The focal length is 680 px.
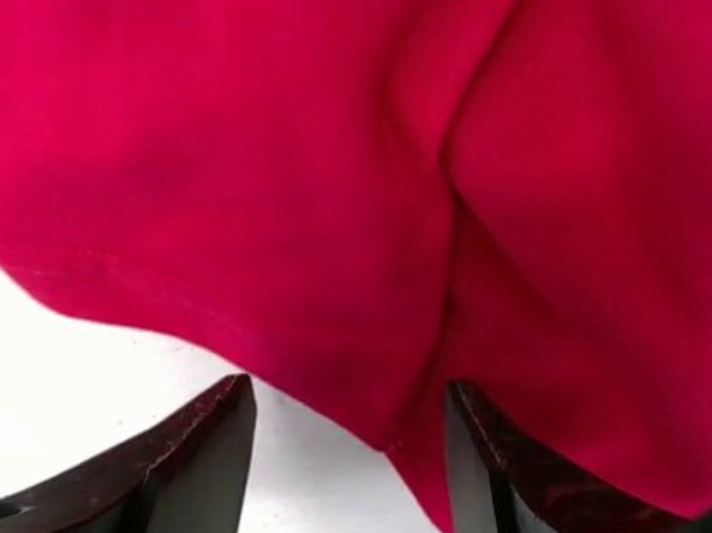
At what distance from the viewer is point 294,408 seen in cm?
17.0

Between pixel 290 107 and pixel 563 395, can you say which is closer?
pixel 290 107

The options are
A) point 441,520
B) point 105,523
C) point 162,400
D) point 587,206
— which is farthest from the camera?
point 162,400

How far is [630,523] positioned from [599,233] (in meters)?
0.05

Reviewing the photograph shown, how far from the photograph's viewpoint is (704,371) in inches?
4.28

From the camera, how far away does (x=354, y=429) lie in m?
0.15

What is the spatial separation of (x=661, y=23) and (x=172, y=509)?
3.65 inches

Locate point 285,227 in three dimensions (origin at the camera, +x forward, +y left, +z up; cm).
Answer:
(12.8, 1.3, 0.7)

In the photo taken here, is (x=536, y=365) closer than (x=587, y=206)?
No

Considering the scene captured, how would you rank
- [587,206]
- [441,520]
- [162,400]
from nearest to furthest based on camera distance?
[587,206] < [441,520] < [162,400]

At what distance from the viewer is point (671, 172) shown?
0.10 m

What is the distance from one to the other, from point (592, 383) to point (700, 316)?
32 millimetres

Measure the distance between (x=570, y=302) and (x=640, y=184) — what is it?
2.4 centimetres

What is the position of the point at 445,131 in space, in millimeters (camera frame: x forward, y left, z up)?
(114, -15, 22)

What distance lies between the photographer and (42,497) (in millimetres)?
80

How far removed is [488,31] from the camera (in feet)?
0.35

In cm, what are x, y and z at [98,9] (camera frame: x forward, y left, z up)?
(11.5, 4.2, 4.2)

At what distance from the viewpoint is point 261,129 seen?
11.8cm

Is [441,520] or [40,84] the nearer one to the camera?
[40,84]

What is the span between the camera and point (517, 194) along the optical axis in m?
0.11

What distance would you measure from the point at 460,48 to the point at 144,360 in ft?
0.39

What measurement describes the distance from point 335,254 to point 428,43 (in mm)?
41

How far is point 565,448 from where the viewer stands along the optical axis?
5.47 inches
